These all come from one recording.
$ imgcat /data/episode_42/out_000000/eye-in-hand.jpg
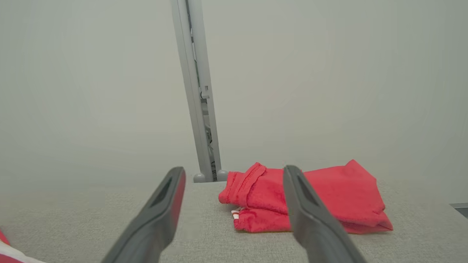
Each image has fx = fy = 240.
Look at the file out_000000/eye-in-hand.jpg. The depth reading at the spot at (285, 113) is 69 cm.
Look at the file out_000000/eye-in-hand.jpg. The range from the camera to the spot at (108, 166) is 75 cm.
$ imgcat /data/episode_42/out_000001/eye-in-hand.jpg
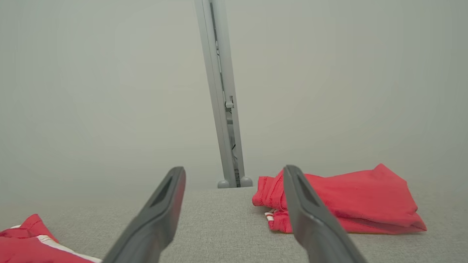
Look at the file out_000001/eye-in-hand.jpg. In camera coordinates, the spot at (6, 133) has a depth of 78 cm.
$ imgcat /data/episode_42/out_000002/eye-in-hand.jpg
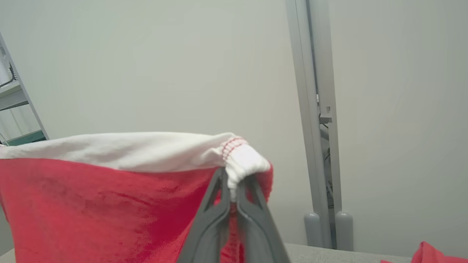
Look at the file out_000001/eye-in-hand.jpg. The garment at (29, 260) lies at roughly 22 cm from the camera.
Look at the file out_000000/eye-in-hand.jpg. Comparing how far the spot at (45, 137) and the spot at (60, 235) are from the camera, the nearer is the spot at (60, 235).
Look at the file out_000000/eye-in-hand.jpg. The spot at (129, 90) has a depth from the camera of 68 cm.
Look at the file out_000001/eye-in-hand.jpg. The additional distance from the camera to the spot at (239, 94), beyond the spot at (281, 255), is 43 cm.
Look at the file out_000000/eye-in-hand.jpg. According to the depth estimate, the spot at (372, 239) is 28 cm from the camera.
